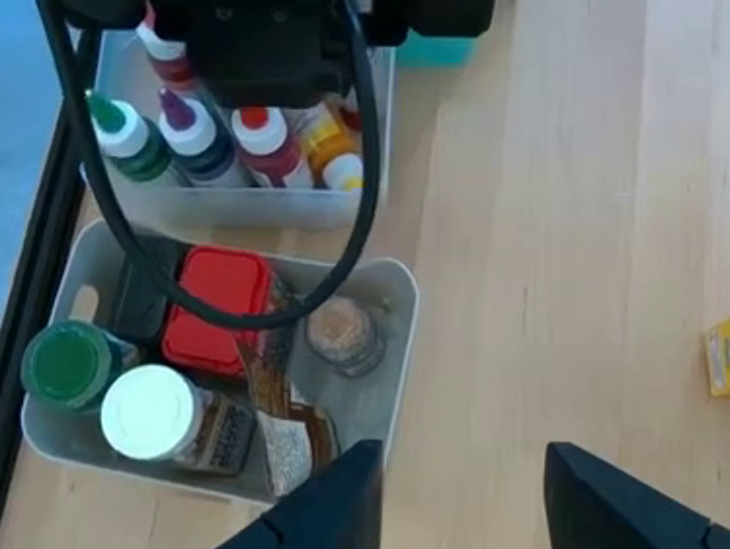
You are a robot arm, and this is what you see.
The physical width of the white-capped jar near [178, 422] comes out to 0.04 m.
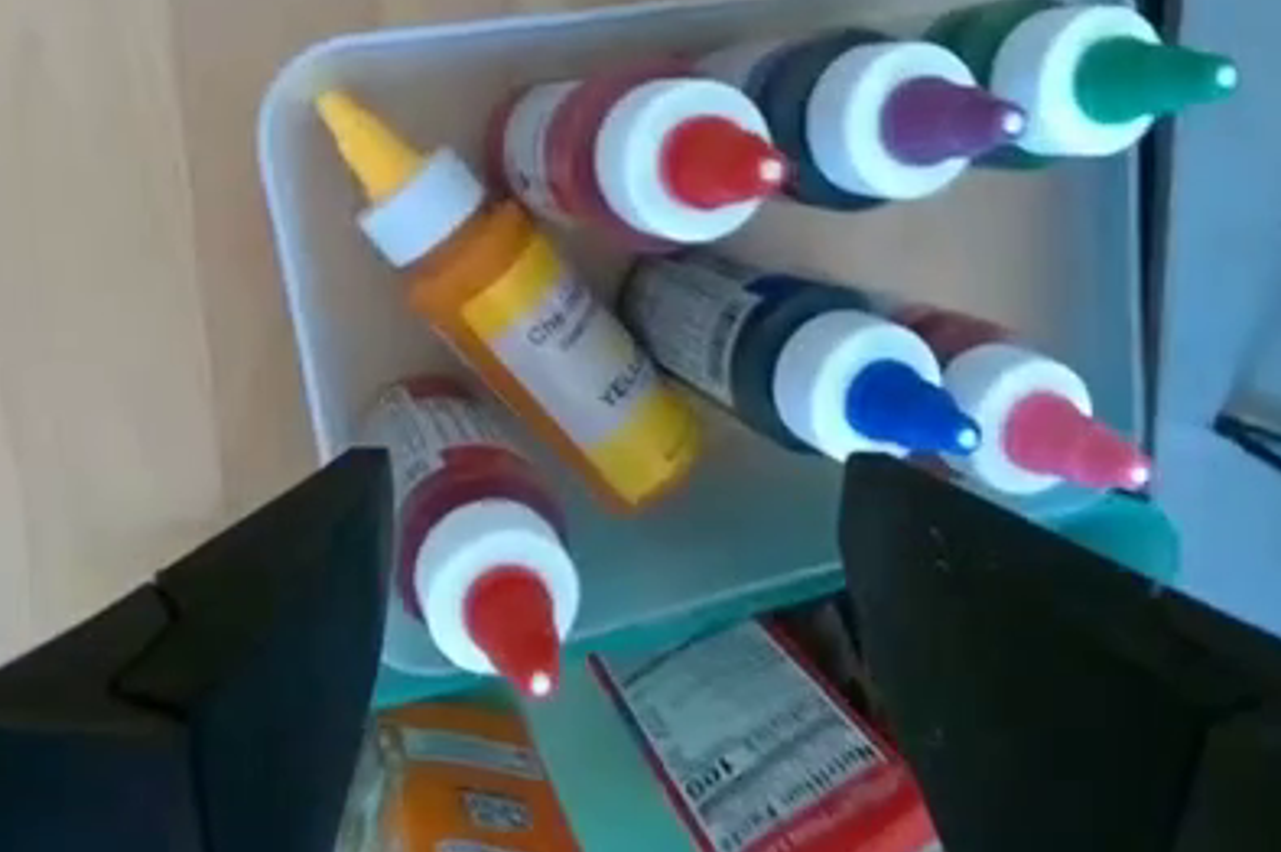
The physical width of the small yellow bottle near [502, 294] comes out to 0.03 m.
